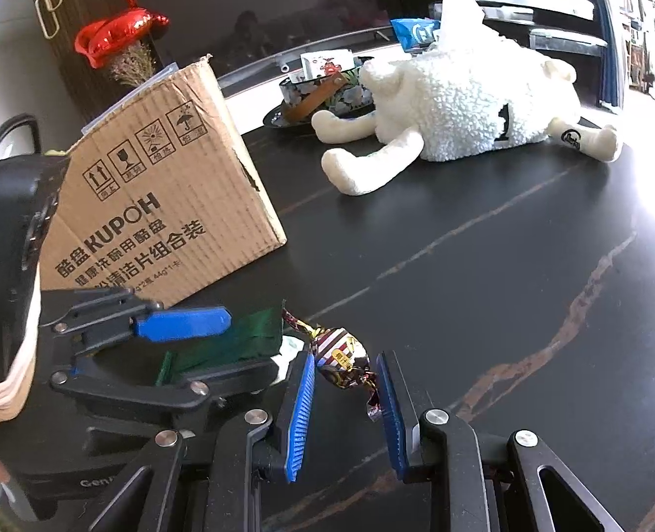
**Question:** Camera-to-white plush sheep at (464, 107) range, in millimeters?
**Answer:** ~210 mm

**Question:** Which is at a greater distance from the camera, the candy at (341, 352) or the patterned bowl at (321, 92)?
**Answer:** the patterned bowl

**Question:** Compute the depth of the green packet at (238, 340) in camera coordinates. (Unit: millimeters)
**Answer:** ~168 mm

**Question:** Looking at this photo, what's the depth of point (346, 327), in millimeters?
**Answer:** ~172 mm

**Question:** Figure out the depth difference between point (541, 142) and the closer cardboard box at (164, 205)
(Unit: millimeters)
**Answer:** ~75 mm

**Question:** please estimate depth for point (262, 252)
(Unit: millimeters)
**Answer:** ~230 mm

**Question:** For this image, determine the depth of the blue packet at (414, 31). (Unit: millimeters)
**Answer:** ~352 mm

